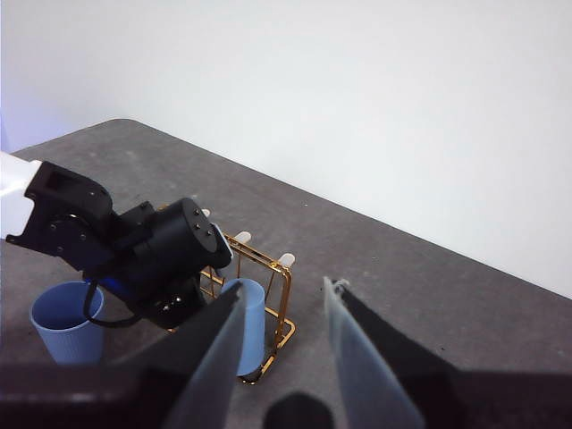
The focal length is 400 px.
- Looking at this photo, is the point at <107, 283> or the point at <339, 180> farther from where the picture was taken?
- the point at <339, 180>
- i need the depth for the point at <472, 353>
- 0.667 metres
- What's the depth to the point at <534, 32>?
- 0.632 metres
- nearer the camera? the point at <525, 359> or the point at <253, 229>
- the point at <525, 359>
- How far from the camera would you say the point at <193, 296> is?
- 0.373 metres
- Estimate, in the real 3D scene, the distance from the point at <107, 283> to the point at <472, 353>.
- 0.581 metres
